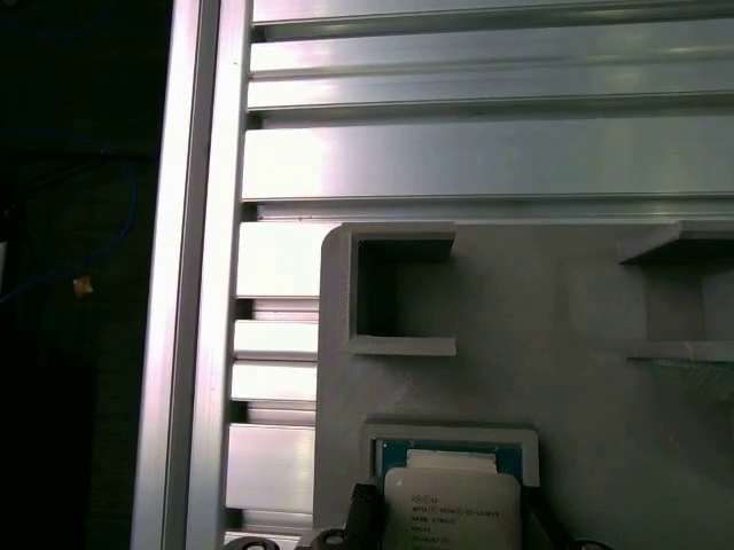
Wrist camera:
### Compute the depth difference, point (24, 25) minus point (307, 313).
103.4 cm

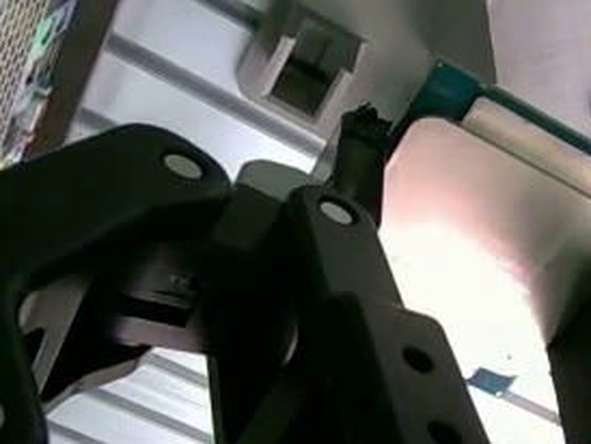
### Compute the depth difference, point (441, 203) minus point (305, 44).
-21.4 cm

